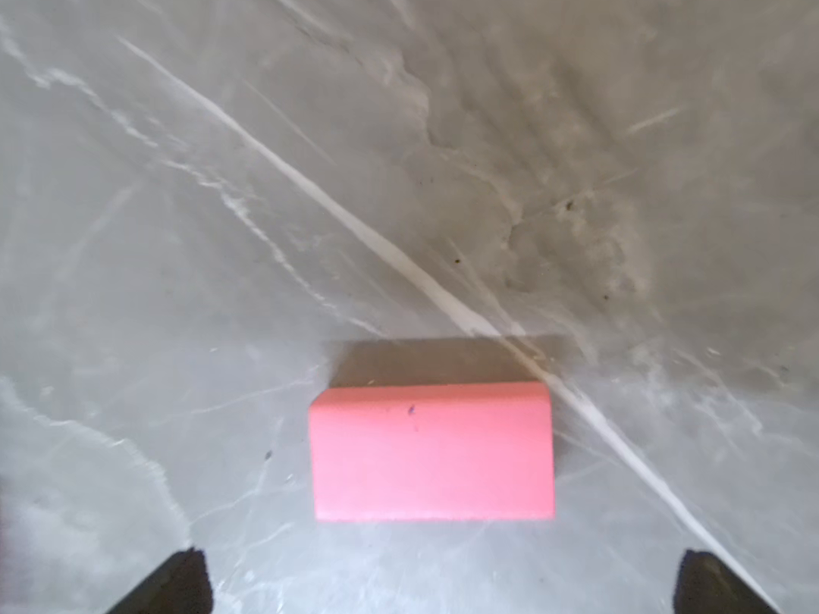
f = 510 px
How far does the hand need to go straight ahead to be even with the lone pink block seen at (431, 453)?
32mm.
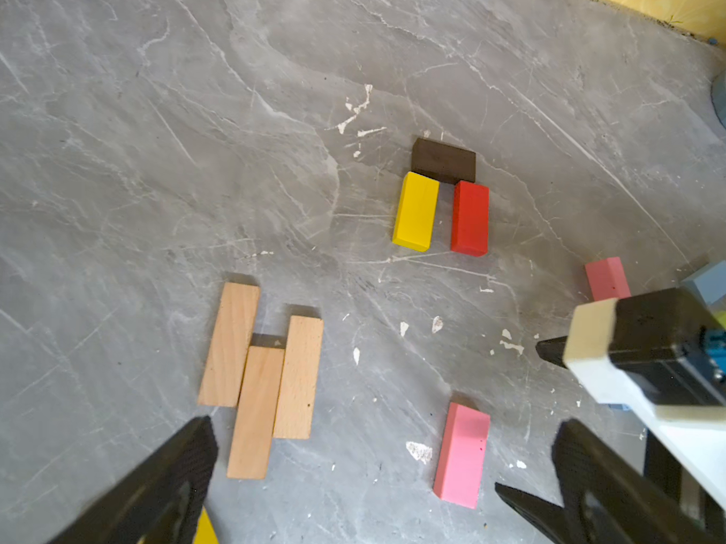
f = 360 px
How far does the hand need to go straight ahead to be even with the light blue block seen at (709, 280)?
255mm.
